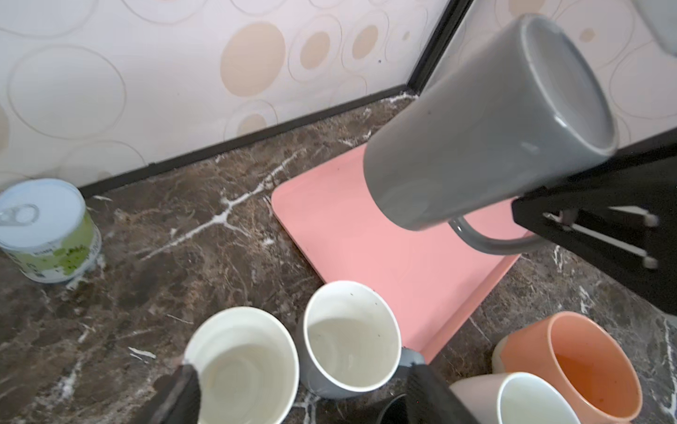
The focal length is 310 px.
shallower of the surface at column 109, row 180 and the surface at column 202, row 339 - The surface at column 202, row 339
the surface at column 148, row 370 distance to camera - 0.28 m
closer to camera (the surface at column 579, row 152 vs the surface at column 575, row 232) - The surface at column 579, row 152
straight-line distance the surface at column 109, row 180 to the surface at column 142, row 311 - 0.19 m
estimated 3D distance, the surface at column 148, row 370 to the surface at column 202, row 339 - 0.11 m
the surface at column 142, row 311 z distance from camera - 0.30 m
